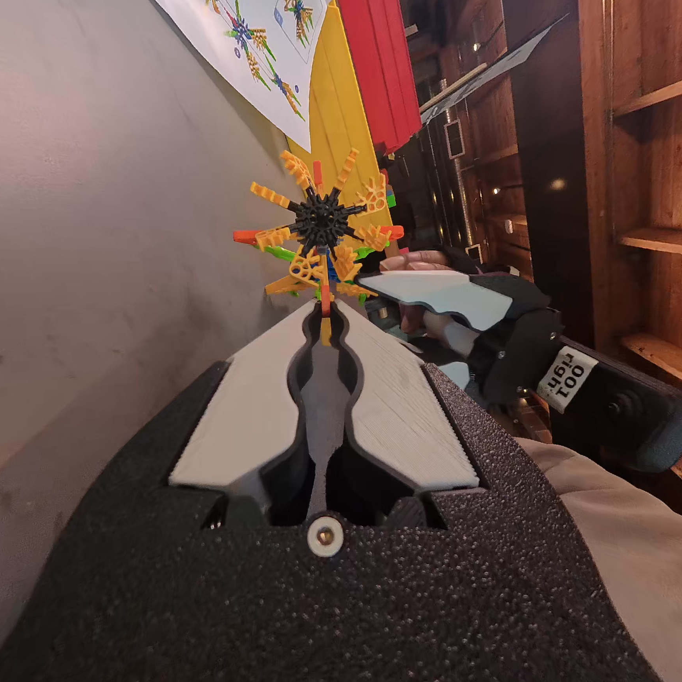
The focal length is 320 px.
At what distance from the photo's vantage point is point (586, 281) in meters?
3.801

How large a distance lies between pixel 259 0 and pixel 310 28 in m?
0.082

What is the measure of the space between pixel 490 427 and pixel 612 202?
15.362 ft

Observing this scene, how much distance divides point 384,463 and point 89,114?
153 mm

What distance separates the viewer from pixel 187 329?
5.27 inches

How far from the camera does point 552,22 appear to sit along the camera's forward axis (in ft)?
2.884

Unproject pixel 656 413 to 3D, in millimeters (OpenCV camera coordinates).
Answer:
(153, 35, 159)

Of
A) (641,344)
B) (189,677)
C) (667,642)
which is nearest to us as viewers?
(189,677)

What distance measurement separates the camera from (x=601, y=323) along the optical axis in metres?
3.988

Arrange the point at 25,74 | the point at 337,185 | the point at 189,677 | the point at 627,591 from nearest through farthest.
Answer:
the point at 189,677 → the point at 25,74 → the point at 337,185 → the point at 627,591

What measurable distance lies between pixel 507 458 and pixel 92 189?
14.7 cm

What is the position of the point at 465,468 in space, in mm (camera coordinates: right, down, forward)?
(26, 27, 69)

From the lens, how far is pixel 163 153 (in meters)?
0.147

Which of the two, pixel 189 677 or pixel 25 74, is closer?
pixel 189 677

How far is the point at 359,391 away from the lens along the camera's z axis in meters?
0.096

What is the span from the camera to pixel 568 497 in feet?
1.151

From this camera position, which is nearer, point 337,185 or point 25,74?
point 25,74

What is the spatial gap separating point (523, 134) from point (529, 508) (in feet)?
15.577

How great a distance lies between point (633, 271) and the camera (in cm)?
372.0

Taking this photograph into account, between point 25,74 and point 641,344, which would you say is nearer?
point 25,74

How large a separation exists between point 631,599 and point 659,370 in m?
5.006

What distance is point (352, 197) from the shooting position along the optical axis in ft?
1.349

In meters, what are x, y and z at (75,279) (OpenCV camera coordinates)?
(-0.079, -0.018, 0.091)
